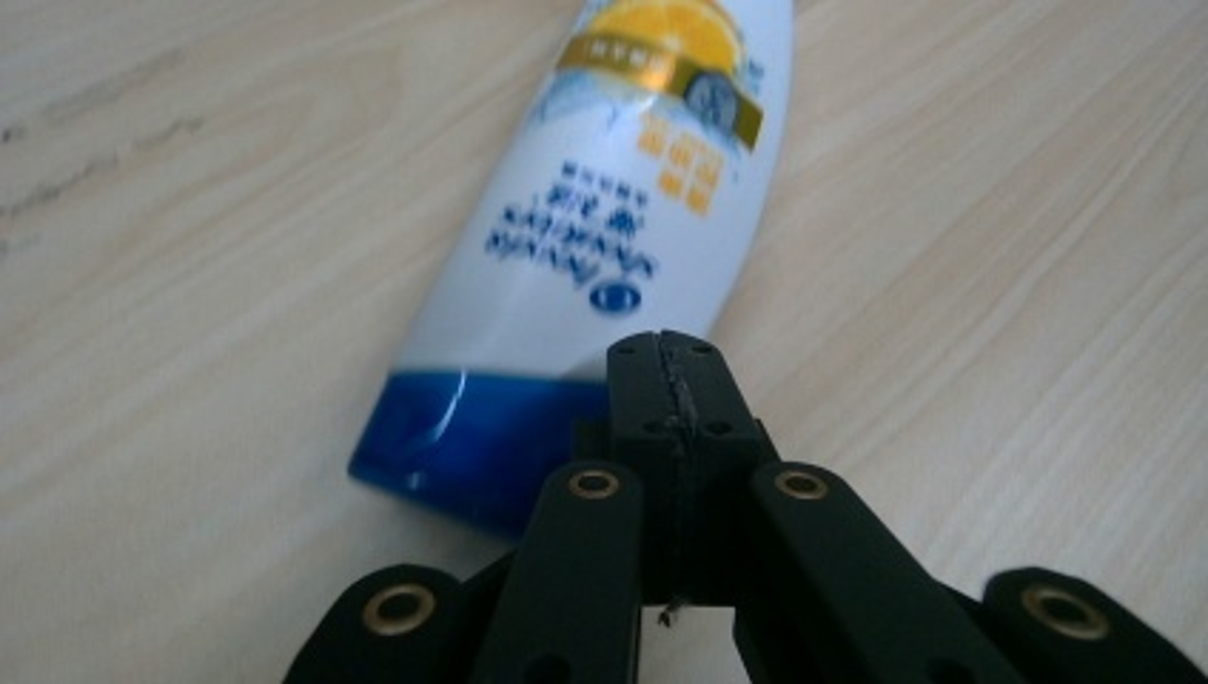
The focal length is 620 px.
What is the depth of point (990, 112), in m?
0.190
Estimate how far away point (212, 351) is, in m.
0.146
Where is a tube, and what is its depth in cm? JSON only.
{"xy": [611, 232], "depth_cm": 13.4}
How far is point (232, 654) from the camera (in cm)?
12.2
